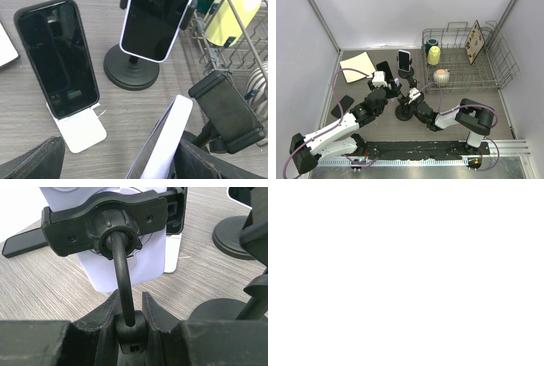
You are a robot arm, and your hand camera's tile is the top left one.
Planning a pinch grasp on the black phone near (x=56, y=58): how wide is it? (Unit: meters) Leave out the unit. 0.073
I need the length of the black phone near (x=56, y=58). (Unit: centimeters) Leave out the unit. 14.7
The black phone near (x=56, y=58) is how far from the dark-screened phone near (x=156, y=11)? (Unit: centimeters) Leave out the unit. 14.1
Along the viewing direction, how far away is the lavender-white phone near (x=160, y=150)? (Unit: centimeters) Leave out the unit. 13.4
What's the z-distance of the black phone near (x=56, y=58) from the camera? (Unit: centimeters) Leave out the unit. 28.0
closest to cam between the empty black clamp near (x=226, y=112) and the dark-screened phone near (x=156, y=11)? empty black clamp
